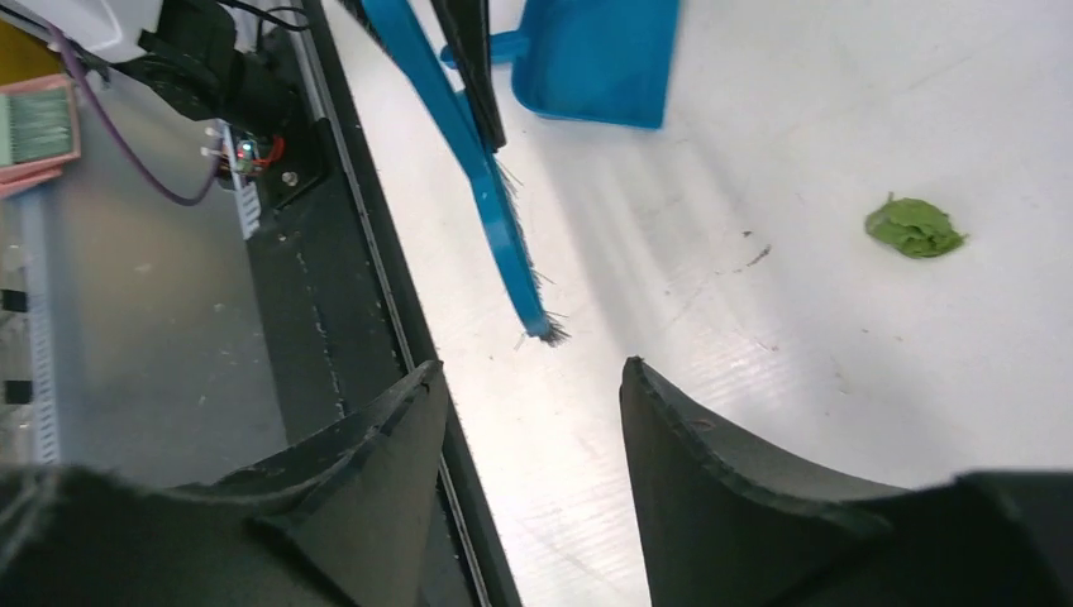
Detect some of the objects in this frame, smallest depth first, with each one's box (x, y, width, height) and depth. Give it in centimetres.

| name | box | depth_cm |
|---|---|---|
| crumpled green paper | [865, 193, 100, 65] | 27.5 |
| blue dustpan | [491, 0, 188, 129] | 39.4 |

